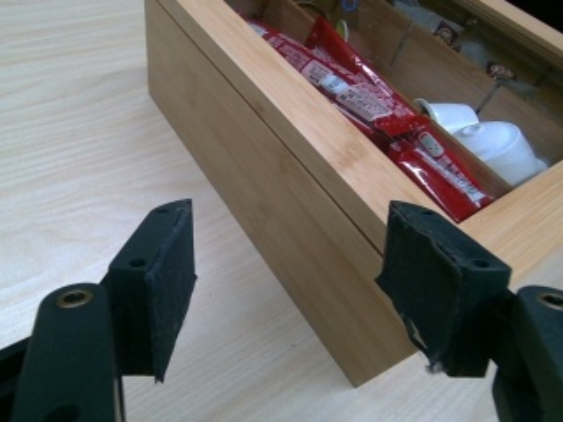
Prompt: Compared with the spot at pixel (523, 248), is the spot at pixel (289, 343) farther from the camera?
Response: yep

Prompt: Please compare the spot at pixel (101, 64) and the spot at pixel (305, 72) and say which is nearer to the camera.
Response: The spot at pixel (305, 72) is in front.

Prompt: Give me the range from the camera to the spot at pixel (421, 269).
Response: Around 8.2 centimetres.

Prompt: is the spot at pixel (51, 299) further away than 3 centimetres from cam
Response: yep

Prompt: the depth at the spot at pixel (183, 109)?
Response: The depth is 22.5 centimetres.

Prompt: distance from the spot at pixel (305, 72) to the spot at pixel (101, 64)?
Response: Roughly 17.1 centimetres.

